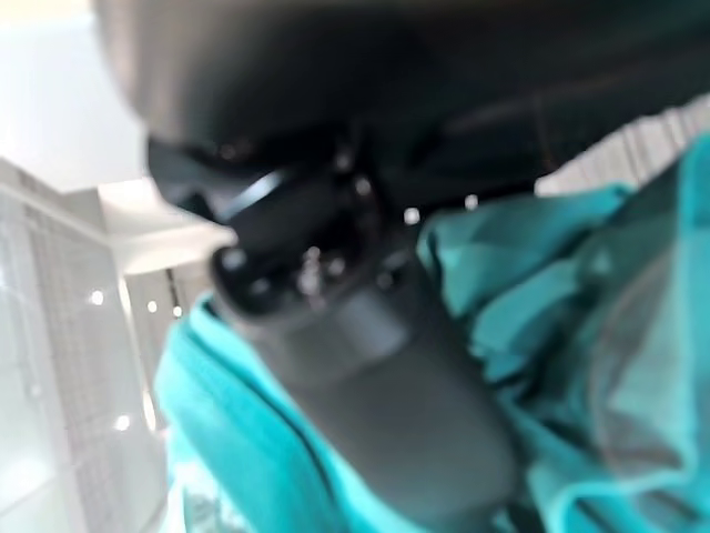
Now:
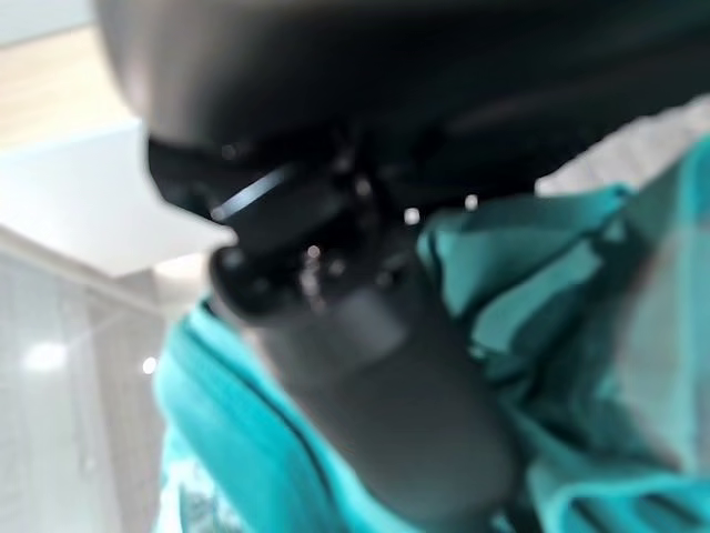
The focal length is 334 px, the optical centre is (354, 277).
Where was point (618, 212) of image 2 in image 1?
on the gripper
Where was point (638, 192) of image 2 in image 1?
on the gripper
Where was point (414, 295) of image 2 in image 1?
on the gripper
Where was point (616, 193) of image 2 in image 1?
on the gripper
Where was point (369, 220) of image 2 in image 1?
on the gripper
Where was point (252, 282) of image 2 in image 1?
on the gripper
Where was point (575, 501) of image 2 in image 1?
moved
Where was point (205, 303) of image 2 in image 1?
on the gripper
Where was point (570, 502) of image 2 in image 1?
moved
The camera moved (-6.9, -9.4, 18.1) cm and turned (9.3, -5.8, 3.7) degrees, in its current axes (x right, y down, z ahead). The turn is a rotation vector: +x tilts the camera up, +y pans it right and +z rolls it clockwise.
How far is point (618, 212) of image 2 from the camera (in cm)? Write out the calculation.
Same point in image 1: it moves with the camera, so can't triangulate
Depth by eye ≈ 7.4 cm
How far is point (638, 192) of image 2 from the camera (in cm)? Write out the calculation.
Same point in image 1: it moves with the camera, so can't triangulate
Depth by eye ≈ 7.1 cm
